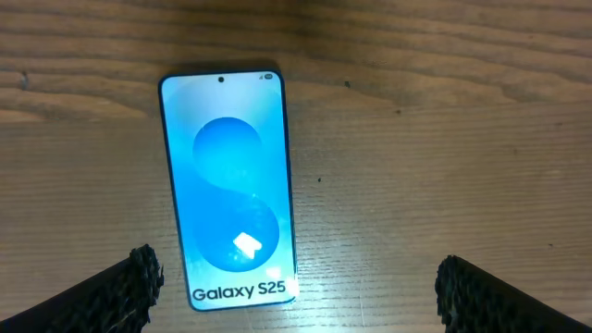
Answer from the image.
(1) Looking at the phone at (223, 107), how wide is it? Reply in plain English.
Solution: To fit around the phone at (223, 107), the fingers should spread 7.5 cm.
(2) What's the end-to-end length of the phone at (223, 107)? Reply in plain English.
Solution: In the real world, the longest dimension of the phone at (223, 107) is about 15.7 cm.
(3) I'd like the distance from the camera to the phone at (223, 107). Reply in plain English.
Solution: The distance between the lens and the phone at (223, 107) is 18.6 cm.
